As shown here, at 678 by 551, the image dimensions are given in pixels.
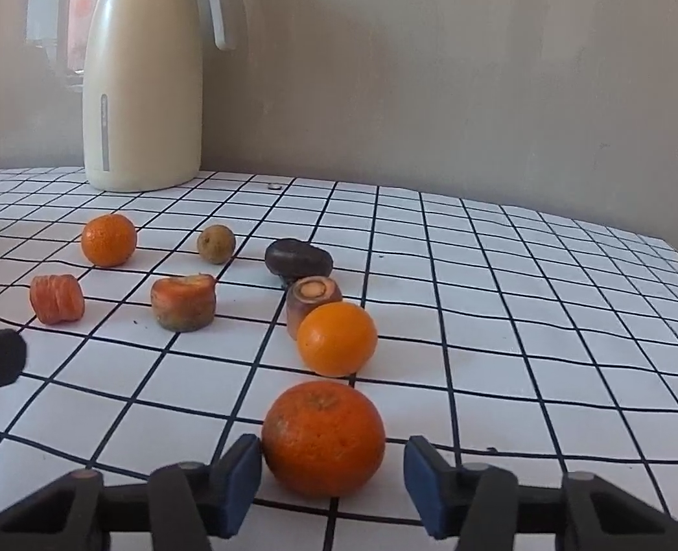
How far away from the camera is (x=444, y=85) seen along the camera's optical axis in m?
0.526

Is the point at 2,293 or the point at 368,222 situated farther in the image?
the point at 368,222

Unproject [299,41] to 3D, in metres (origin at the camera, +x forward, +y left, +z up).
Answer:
(0.522, 0.045, 0.278)

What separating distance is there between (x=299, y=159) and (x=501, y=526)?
0.547 m

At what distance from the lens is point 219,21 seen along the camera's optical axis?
0.420 m

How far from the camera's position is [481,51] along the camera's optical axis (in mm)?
504

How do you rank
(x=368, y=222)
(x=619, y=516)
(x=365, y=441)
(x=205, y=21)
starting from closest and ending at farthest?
(x=619, y=516) → (x=365, y=441) → (x=368, y=222) → (x=205, y=21)

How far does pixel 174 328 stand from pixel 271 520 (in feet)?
0.433

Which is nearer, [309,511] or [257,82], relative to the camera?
[309,511]

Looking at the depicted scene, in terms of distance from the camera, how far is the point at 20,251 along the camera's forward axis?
33.4cm

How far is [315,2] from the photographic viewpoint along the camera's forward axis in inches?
19.74

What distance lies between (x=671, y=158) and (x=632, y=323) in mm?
354

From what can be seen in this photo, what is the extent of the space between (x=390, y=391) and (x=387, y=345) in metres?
0.040

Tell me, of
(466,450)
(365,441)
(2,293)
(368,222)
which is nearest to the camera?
(365,441)

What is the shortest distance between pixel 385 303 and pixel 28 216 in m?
0.358

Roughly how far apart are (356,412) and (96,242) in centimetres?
24.2

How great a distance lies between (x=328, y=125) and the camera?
0.558 m

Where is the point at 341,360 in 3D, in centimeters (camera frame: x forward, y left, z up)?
(21.7, -0.1, -3.8)

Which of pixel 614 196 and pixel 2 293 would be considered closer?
pixel 2 293

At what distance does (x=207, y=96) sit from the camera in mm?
556

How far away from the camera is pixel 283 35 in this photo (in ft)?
1.708

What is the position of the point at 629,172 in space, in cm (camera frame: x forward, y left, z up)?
(53.1, -37.0, 14.2)

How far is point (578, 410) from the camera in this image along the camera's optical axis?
0.712 ft
